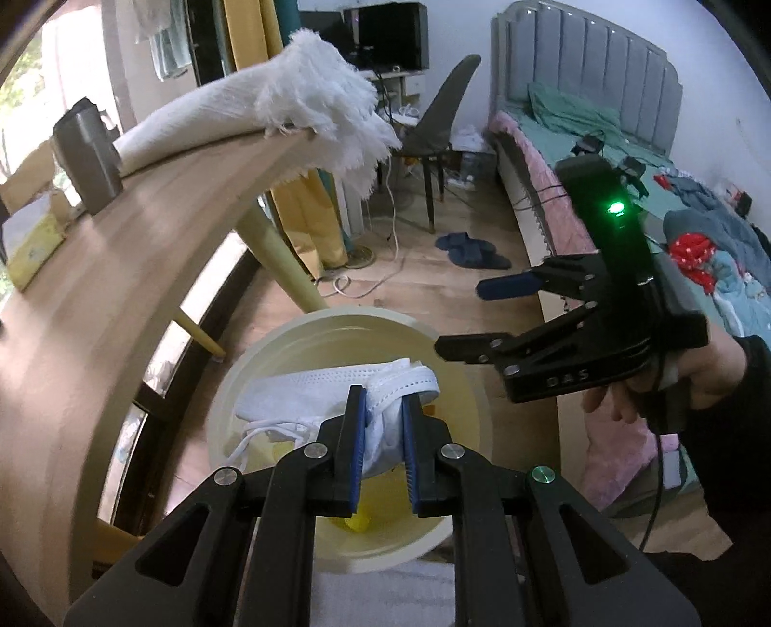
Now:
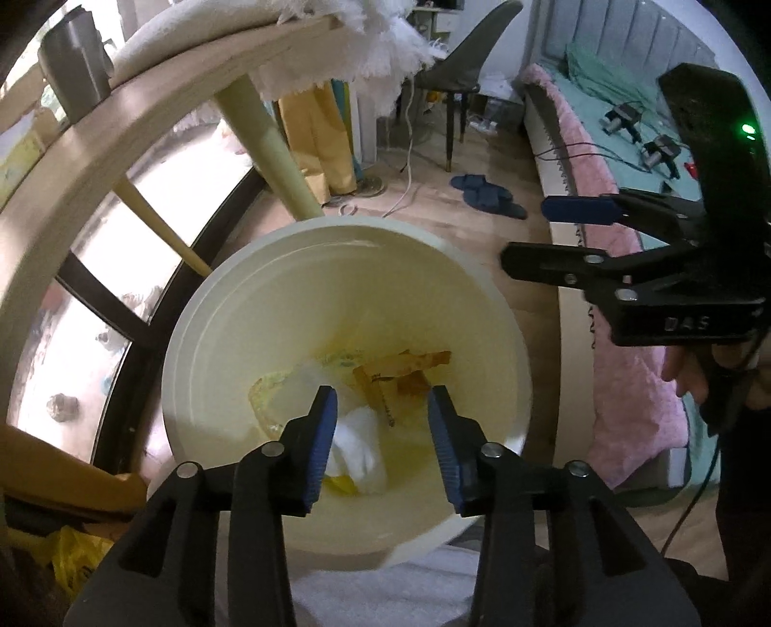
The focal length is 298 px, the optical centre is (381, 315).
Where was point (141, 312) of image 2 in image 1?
[154, 386]
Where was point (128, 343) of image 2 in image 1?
[144, 414]
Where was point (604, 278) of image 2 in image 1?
moved
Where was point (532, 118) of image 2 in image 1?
[505, 166]
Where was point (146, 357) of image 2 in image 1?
[161, 428]
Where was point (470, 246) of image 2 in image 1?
[458, 304]
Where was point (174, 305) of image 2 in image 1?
[186, 379]
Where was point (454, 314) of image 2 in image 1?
hidden
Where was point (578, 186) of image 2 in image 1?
[552, 230]
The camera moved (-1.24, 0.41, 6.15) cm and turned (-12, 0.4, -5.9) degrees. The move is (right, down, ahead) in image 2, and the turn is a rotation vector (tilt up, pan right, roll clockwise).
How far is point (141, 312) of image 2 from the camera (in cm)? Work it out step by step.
Same point in image 1: (154, 386)
Lens distortion: too large to triangulate
Depth ~ 75.4 cm
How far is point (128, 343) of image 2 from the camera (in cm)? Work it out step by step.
Same point in image 1: (144, 414)
Lens distortion: too large to triangulate
Depth ~ 62.3 cm
